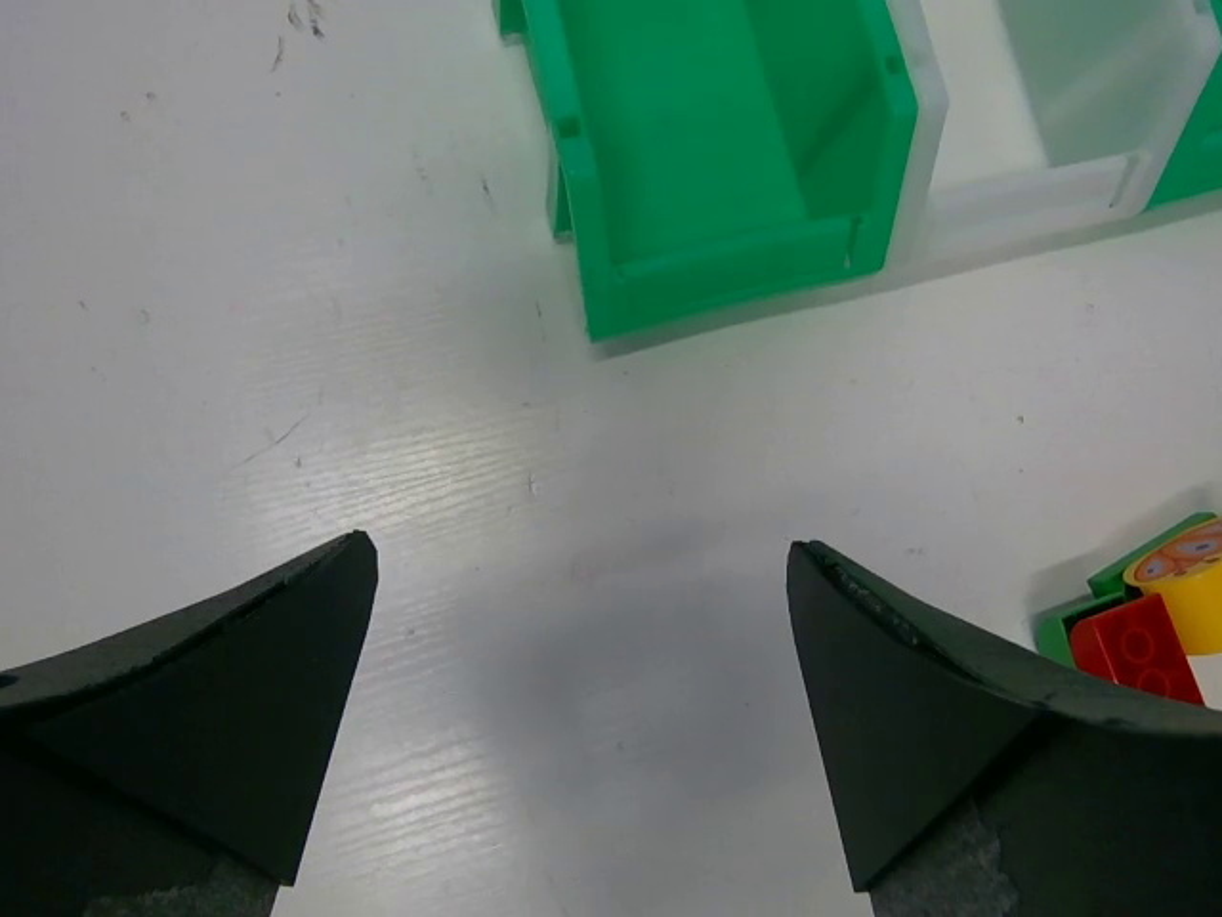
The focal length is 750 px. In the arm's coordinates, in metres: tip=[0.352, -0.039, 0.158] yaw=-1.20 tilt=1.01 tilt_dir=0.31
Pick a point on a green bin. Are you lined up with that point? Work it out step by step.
Green bin: at (736, 163)
Where the gripper would land if lowered vertically: (556, 556)
Gap right in the picture ≈ 0.073 m
Gap up in the picture ≈ 0.168 m
Picture right, in the arm's axes = (cos(yaw), sin(yaw)) = (cos(-1.20), sin(-1.20)) = (0.362, -0.932)
Picture up, in the arm's axes = (-sin(yaw), cos(yaw)) = (0.932, 0.362)
Move = gap right · picture right + gap up · picture up = 0.073 · (0.362, -0.932) + 0.168 · (0.932, 0.362) = (0.183, -0.007) m
Goal = tip + move = (0.352, -0.039) + (0.183, -0.007) = (0.535, -0.046) m
Length of the move = √(0.183² + (-0.007)²) = 0.183 m
Lined up (within 0.02 m)? 0.183 ≥ 0.02, so no
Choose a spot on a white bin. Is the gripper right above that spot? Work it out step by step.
White bin: at (1070, 115)
Where the gripper would land if lowered vertically: (556, 556)
Gap right in the picture ≈ 0.217 m
Gap up in the picture ≈ 0.192 m
Picture right, in the arm's axes = (cos(yaw), sin(yaw)) = (cos(-1.20), sin(-1.20)) = (0.362, -0.932)
Picture up, in the arm's axes = (-sin(yaw), cos(yaw)) = (0.932, 0.362)
Move = gap right · picture right + gap up · picture up = 0.217 · (0.362, -0.932) + 0.192 · (0.932, 0.362) = (0.257, -0.133) m
Goal = tip + move = (0.352, -0.039) + (0.257, -0.133) = (0.609, -0.172) m
Length of the move = √(0.257² + (-0.133)²) = 0.289 m
Lined up (within 0.02 m)? 0.289 ≥ 0.02, so no
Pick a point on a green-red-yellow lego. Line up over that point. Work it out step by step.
Green-red-yellow lego: at (1156, 621)
Where the gripper would land if lowered vertically: (556, 556)
Gap right in the picture ≈ 0.226 m
Gap up in the picture ≈ -0.023 m
Picture right, in the arm's axes = (cos(yaw), sin(yaw)) = (cos(-1.20), sin(-1.20)) = (0.362, -0.932)
Picture up, in the arm's axes = (-sin(yaw), cos(yaw)) = (0.932, 0.362)
Move = gap right · picture right + gap up · picture up = 0.226 · (0.362, -0.932) + (-0.023) · (0.932, 0.362) = (0.060, -0.219) m
Goal = tip + move = (0.352, -0.039) + (0.060, -0.219) = (0.412, -0.258) m
Length of the move = √(0.060² + (-0.219)²) = 0.227 m
Lined up already (within 0.02 m)? 0.227 ≥ 0.02, so no
